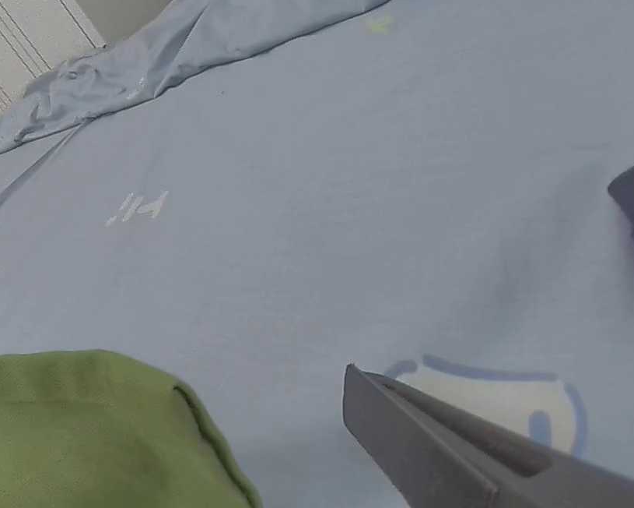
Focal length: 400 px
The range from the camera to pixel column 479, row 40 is 22.8 cm.
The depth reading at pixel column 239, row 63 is 38.2 cm.
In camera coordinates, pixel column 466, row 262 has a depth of 14.0 cm.
